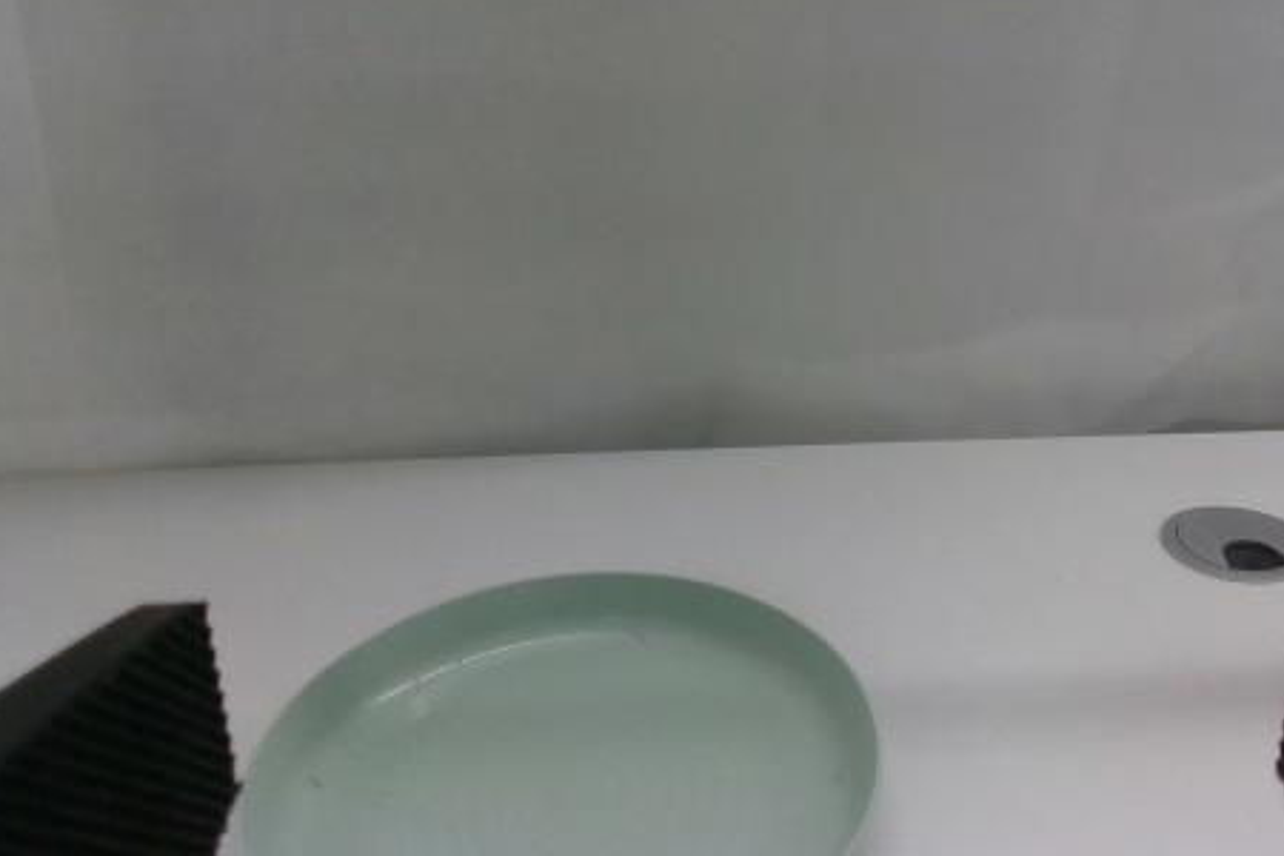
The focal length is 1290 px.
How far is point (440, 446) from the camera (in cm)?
61.9
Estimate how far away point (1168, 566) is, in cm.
50.4
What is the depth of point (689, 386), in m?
0.62
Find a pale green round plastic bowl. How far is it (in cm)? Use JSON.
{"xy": [609, 714], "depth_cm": 42.5}
